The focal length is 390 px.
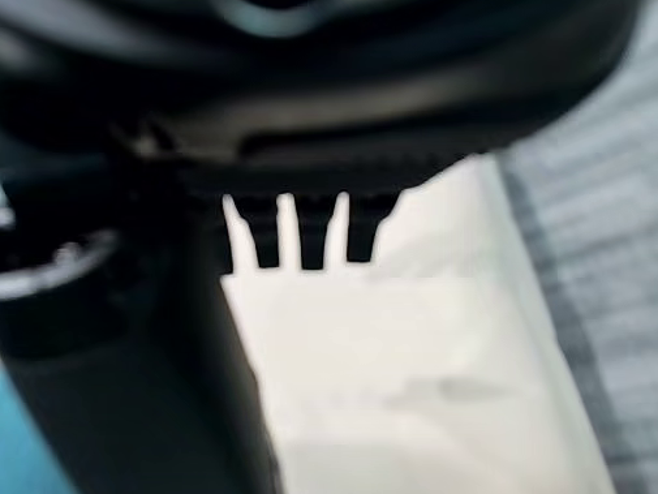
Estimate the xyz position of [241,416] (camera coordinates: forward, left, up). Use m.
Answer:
(0.082, 0.019, -0.037)

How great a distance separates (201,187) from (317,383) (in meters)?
0.325

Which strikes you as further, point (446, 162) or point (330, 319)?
point (330, 319)

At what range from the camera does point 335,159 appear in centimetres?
6.9

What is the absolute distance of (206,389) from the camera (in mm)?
71

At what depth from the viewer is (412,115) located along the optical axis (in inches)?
2.45

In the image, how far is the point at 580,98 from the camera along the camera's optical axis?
0.220 ft

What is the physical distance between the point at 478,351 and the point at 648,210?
48.5cm

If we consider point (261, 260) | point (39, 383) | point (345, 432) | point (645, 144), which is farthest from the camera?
point (645, 144)

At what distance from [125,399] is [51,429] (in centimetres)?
1.5

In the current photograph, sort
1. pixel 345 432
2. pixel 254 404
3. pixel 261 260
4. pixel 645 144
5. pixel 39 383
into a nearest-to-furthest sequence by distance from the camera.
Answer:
pixel 39 383, pixel 254 404, pixel 261 260, pixel 345 432, pixel 645 144

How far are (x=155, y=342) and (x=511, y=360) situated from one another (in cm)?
28.0

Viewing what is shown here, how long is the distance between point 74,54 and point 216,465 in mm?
79

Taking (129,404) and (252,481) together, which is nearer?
(129,404)

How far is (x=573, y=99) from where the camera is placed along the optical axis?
66 mm

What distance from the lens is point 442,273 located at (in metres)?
0.330

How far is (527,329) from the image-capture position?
0.990 feet

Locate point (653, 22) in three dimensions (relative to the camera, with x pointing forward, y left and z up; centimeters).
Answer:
(68.4, -52.7, 36.4)

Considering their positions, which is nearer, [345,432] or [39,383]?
[39,383]

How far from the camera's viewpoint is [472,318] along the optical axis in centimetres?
30.4

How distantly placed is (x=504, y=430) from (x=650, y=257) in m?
0.471

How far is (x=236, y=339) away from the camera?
0.256ft

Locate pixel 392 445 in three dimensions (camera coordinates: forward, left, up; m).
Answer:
(0.295, -0.049, -0.151)
